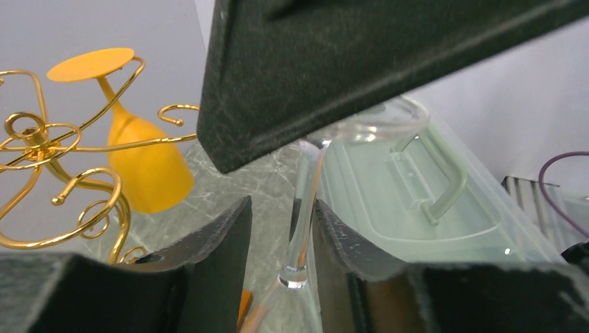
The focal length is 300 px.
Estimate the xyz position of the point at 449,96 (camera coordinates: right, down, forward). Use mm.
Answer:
(297, -136, 566)

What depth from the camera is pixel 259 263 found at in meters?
0.500

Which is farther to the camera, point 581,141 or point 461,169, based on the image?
point 581,141

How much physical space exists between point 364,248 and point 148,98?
64.0 centimetres

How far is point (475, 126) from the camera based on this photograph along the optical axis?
0.582 m

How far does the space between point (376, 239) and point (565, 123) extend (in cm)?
48.9

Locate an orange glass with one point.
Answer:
[146,166]

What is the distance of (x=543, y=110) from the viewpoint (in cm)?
51.8

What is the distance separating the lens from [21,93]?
41.8 centimetres

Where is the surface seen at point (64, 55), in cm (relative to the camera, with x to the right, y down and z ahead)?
(-35.1, -17.3, 45.4)

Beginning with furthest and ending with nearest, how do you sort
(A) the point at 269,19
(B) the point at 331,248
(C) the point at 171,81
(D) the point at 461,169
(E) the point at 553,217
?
1. (C) the point at 171,81
2. (E) the point at 553,217
3. (D) the point at 461,169
4. (B) the point at 331,248
5. (A) the point at 269,19

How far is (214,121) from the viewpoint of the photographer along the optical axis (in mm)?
69

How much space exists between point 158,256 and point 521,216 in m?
0.327

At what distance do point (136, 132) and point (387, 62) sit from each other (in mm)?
321

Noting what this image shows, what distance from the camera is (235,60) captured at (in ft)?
0.204

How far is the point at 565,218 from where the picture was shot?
0.531 m

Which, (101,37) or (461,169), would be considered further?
(101,37)

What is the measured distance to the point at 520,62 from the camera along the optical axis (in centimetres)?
48.8
